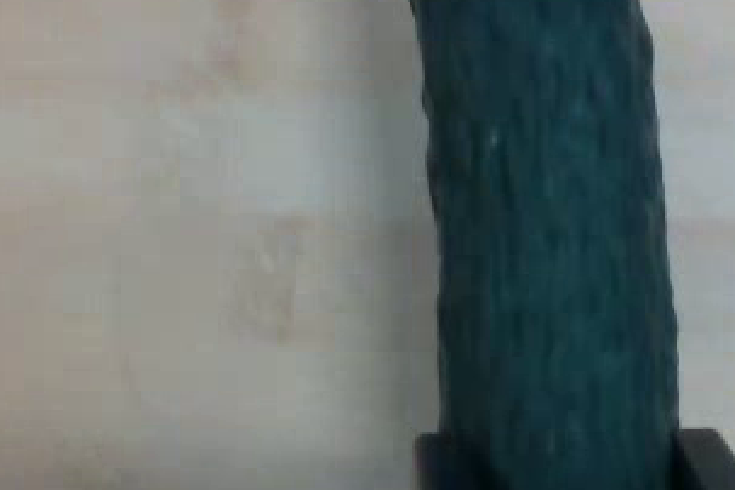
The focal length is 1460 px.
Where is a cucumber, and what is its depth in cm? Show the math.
Location: (542, 207)
Endpoints: (441, 260), (666, 242)
Size in pixels = √((666 − 441)² + (260 − 242)²) = 226 px
Actual size ≈ 3.0 cm
Depth = focal length × actual size ÷ size in pixels = 1460 × 3.0 ÷ 226 = 19.4 cm
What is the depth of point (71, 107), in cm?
27.6
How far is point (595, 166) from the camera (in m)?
0.193
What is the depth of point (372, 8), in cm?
27.2
